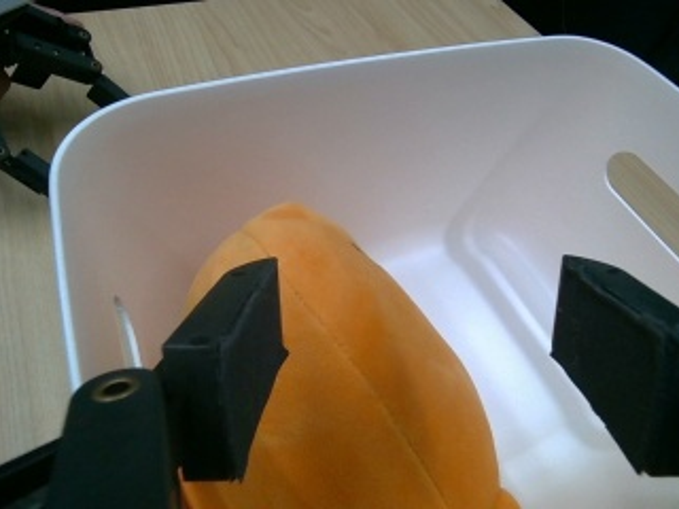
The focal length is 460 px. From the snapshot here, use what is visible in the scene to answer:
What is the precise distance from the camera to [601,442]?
251 millimetres

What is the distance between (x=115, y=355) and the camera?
147 mm

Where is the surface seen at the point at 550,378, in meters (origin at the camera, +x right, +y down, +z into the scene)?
(0.129, 0.076, 0.270)

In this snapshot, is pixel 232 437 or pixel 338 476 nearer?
pixel 232 437

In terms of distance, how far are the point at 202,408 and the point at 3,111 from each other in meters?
0.397

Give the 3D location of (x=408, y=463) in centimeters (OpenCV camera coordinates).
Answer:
(1.9, 5.7, 12.5)

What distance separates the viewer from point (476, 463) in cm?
14.1

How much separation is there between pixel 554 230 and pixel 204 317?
0.839 ft

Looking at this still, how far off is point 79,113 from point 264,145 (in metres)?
0.248

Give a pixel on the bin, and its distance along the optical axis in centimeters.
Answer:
[355, 136], 21.9 centimeters

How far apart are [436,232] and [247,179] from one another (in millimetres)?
147

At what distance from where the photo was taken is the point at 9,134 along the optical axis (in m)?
0.352

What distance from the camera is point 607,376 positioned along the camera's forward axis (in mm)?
77

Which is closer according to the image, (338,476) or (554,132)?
(338,476)

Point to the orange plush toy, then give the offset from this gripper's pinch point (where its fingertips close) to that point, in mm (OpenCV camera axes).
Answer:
[355,372], offset (-14, 26, 16)

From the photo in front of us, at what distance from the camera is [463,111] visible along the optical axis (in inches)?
9.26

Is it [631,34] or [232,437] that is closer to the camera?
[232,437]

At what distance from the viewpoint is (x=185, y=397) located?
68 mm

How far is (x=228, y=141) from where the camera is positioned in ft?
0.621
